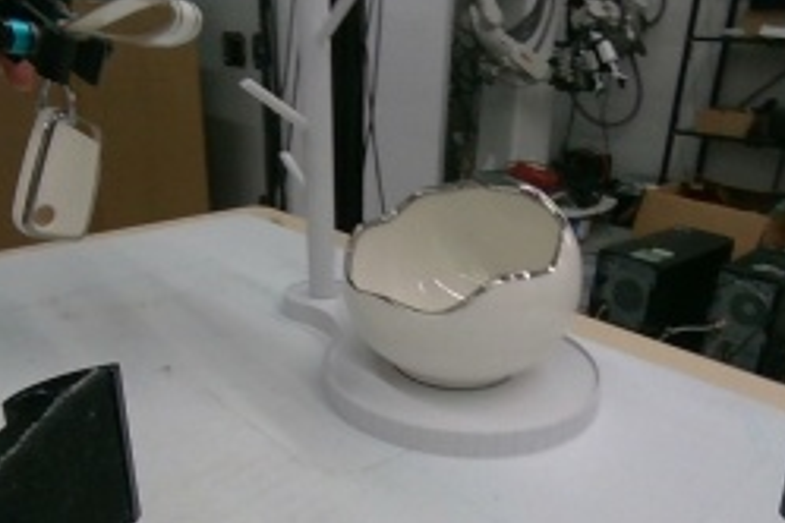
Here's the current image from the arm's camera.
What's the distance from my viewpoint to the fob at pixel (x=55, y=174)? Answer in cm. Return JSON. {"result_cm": 34.4}
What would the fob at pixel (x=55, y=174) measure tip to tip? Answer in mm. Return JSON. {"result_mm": 67}
